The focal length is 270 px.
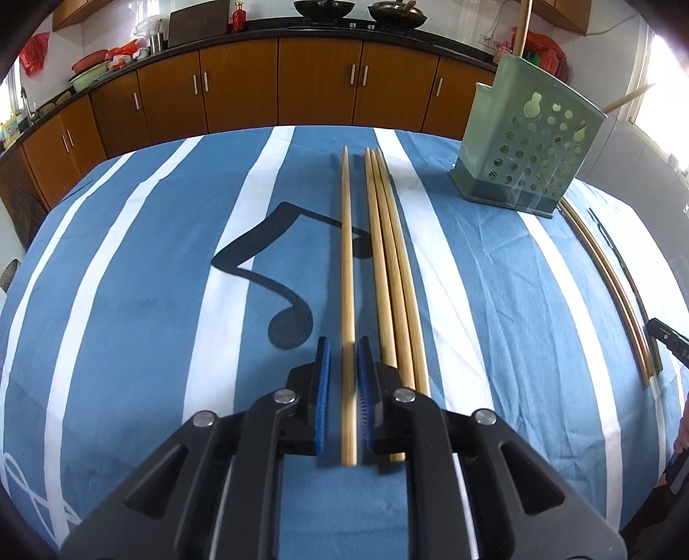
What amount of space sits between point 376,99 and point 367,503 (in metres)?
1.404

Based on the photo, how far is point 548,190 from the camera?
0.199 m

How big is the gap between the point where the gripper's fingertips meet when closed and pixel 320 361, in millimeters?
31

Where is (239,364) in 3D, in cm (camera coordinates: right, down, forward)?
(-5.2, 4.1, 12.0)

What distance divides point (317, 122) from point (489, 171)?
122.7 cm

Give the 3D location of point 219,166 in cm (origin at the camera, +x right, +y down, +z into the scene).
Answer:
(-12.6, -11.6, 22.9)

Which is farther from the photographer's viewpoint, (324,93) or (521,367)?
(324,93)

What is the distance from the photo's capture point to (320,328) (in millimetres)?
136

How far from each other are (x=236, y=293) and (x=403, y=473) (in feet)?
0.422

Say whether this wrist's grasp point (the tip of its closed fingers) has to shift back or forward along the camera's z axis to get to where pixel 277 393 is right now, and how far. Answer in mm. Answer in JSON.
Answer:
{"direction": "back", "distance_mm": 53}

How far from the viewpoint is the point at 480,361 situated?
5.04 inches

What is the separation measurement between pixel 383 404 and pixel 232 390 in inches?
2.97

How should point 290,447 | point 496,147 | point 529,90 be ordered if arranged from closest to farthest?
point 290,447 < point 529,90 < point 496,147

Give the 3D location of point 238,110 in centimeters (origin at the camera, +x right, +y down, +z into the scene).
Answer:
(-52.0, -84.6, 103.2)

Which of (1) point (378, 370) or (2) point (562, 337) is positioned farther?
(2) point (562, 337)

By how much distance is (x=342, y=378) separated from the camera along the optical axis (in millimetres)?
120

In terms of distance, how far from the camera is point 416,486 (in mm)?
44

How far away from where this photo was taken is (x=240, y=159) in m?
0.238

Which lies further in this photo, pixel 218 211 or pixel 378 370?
pixel 218 211

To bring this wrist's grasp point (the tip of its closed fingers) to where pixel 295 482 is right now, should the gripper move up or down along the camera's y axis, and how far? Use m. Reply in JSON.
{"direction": "down", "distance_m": 0.053}

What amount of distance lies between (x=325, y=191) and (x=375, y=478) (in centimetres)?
19.8

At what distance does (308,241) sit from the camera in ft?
0.561

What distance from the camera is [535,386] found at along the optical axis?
0.118m

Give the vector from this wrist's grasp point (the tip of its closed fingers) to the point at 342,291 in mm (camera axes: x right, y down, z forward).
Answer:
(0, -29, 17)

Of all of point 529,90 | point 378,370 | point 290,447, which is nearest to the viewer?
point 290,447

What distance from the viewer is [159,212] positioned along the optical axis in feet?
0.601

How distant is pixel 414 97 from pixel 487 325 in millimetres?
1346
